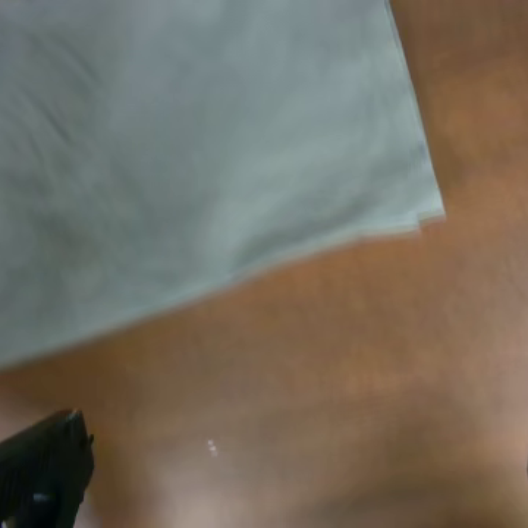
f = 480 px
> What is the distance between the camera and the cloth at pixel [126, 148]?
37.7cm
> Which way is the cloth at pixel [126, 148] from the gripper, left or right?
left
